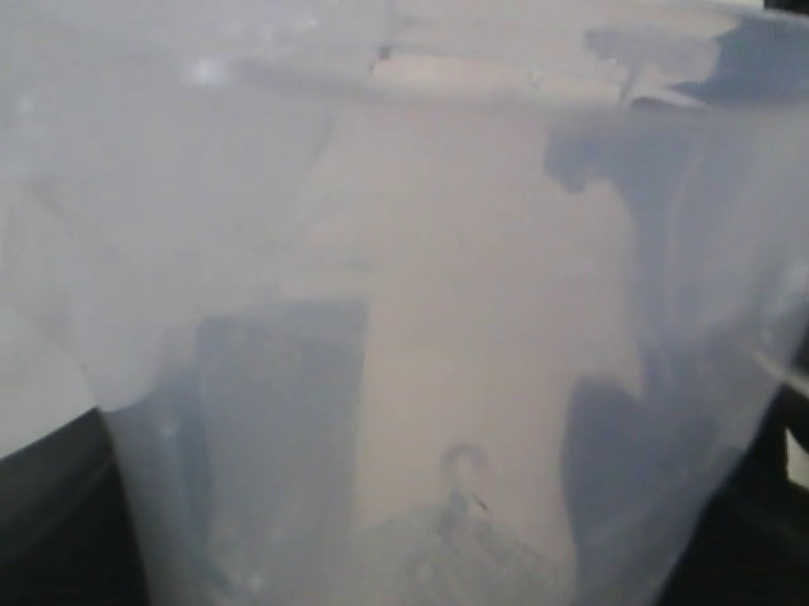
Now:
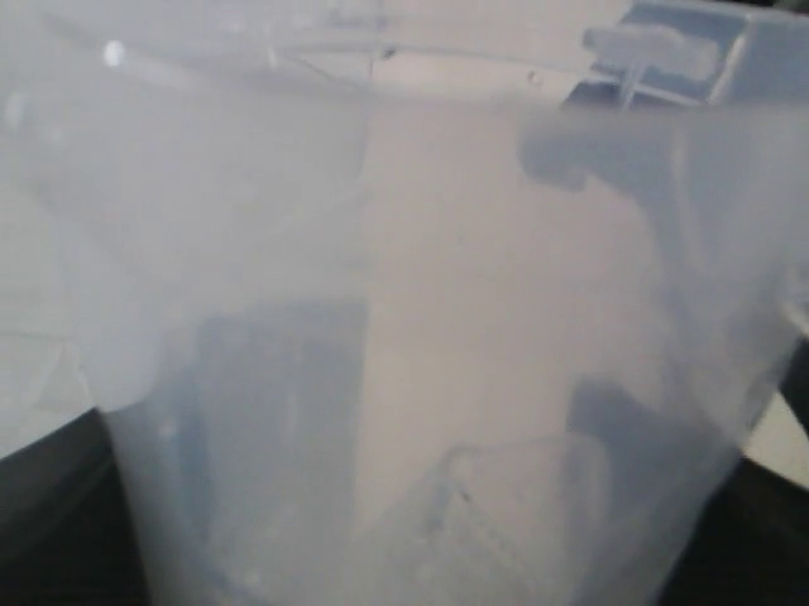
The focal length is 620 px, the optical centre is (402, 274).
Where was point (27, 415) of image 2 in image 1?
out of view
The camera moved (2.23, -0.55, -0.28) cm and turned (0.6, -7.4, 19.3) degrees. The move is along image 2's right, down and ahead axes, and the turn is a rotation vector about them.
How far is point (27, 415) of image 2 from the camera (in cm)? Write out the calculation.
Same point in image 1: out of view, so can't triangulate
Depth by eye ≈ 36.3 cm
